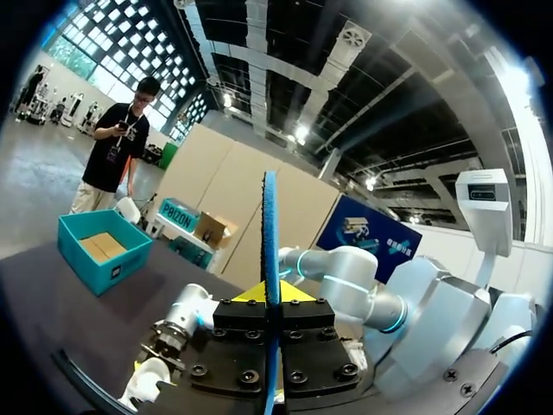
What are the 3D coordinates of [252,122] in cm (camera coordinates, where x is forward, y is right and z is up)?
(750.8, -99.8, 404.4)

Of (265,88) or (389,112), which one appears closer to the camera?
(389,112)

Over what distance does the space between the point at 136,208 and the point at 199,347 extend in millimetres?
1178

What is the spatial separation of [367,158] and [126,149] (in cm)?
743.0

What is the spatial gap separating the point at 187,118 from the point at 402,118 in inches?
321.20

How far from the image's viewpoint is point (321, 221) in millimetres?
2187

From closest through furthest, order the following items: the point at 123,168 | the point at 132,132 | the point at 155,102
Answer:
the point at 132,132 → the point at 123,168 → the point at 155,102

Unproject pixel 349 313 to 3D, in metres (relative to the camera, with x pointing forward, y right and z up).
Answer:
(0.346, 0.170, -0.231)

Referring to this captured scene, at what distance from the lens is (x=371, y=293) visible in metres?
0.36

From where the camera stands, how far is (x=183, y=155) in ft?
7.80

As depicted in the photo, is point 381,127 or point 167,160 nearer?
point 381,127

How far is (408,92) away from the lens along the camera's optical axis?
274.4cm

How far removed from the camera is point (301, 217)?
7.296 ft

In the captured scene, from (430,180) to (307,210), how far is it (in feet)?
18.22

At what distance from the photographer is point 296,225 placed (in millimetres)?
2228

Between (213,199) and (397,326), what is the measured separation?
2.40m

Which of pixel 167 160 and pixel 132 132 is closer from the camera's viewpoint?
pixel 132 132

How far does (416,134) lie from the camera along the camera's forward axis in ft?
12.00

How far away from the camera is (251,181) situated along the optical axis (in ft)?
7.74

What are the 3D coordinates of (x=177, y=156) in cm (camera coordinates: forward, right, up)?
(237.4, -145.8, 82.5)

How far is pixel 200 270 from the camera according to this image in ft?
3.30

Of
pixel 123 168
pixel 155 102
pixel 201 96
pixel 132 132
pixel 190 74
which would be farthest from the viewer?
pixel 201 96

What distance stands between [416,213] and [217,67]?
10.27 metres
